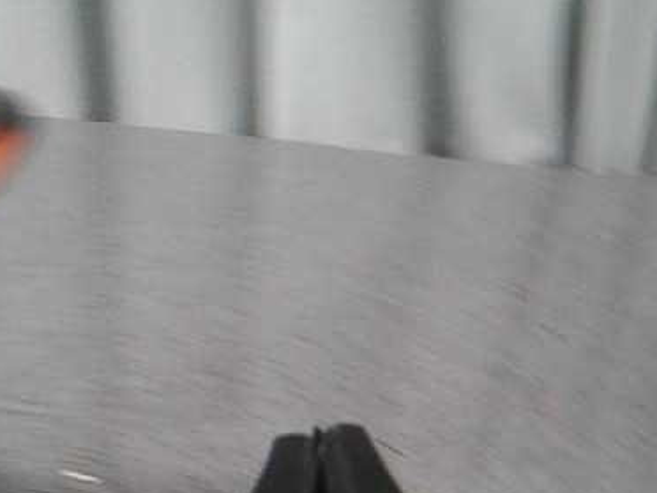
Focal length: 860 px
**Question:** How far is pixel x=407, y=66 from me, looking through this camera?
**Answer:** Roughly 661 mm.

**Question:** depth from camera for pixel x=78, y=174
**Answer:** Roughly 590 mm.

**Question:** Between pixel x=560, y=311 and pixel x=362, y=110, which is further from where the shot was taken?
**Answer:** Pixel x=362, y=110.

